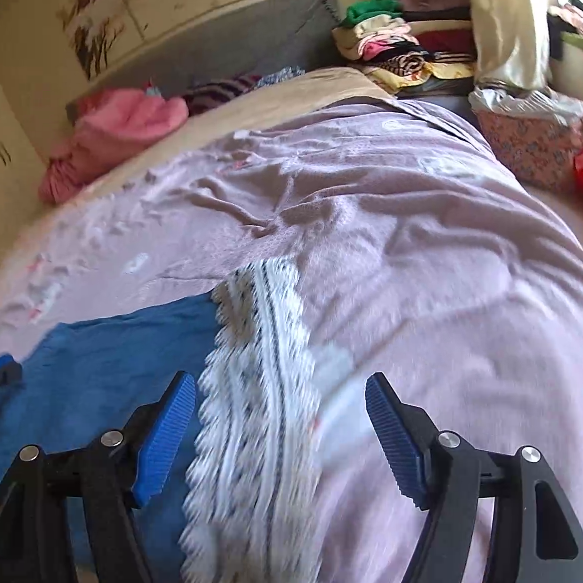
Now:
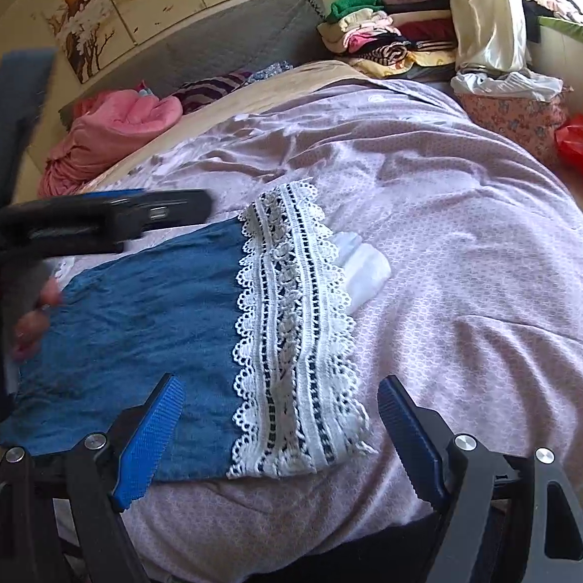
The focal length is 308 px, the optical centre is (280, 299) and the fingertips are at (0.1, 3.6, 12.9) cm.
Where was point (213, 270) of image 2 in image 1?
[181, 362]
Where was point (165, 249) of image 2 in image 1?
[136, 324]
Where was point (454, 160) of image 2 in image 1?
[481, 236]
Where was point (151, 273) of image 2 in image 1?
[120, 351]
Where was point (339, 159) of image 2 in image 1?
[339, 225]
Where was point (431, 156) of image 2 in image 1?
[454, 229]
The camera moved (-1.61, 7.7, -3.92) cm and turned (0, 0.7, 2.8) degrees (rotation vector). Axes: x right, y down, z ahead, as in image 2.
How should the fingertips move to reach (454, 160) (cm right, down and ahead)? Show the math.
Match in image 1: (481, 236)
Lens distortion: too large to triangulate
Depth ≈ 23.7 cm
Right of the camera ≈ 16.6 cm
Down from the camera ≈ -13.2 cm
Offset = (right, down, depth) - fingertips = (16.6, -13.2, 23.7) - (0.1, 3.6, 12.9) = (16.5, -16.8, 10.8) cm
If I closed now, would that point be between the fingertips? no
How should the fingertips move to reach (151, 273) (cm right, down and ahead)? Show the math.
Match in image 1: (120, 351)
Lens distortion: too large to triangulate
Depth ≈ 25.8 cm
Right of the camera ≈ -11.6 cm
Down from the camera ≈ -2.3 cm
Offset = (right, down, depth) - fingertips = (-11.6, -2.3, 25.8) - (0.1, 3.6, 12.9) = (-11.7, -5.9, 12.9) cm
If I closed now, would that point be between the fingertips? no
